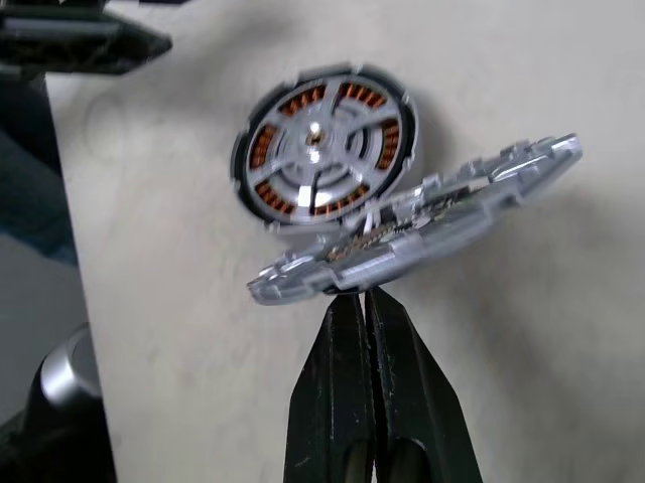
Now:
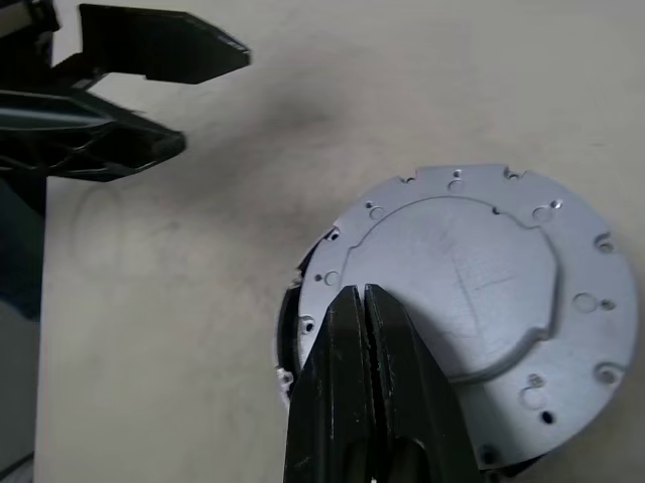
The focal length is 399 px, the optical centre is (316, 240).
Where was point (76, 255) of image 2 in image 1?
[87, 152]
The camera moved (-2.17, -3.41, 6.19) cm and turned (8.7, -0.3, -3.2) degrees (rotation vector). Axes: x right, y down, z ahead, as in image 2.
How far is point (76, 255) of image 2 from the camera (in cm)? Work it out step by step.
Same point in image 1: (87, 152)
Lens distortion: small
Without the rotation = (87, 152) rotated by (-8.7, 0.3, 3.2) degrees = (99, 202)
Shift in y = 202 - 255 = -53 px
Pixels from centre = 202 - 240 = -38 px
Depth = (focal length * move down - pixels from centre * move ahead) / shift = (399 * (-3.41) - (-38) * 6.19) / (-53) = (-1360.59 - (-235.22)) / (-53) = -1125.37 / (-53) = 21.2 cm
